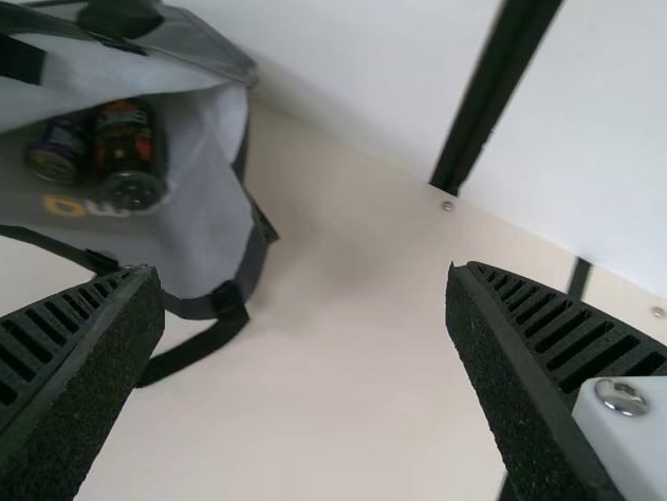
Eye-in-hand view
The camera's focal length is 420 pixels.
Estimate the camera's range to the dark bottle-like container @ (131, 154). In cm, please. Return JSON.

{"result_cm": 44}

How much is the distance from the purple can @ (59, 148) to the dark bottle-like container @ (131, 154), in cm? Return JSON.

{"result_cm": 8}

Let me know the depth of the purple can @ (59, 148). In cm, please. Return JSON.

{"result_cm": 44}

